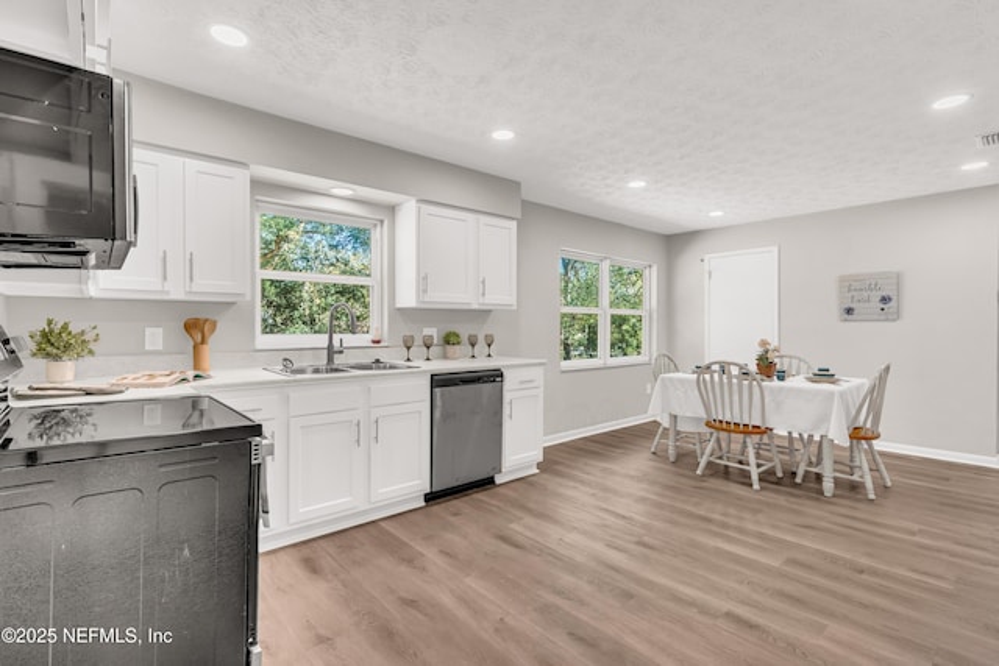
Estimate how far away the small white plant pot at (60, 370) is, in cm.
230.1
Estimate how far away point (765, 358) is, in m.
4.02
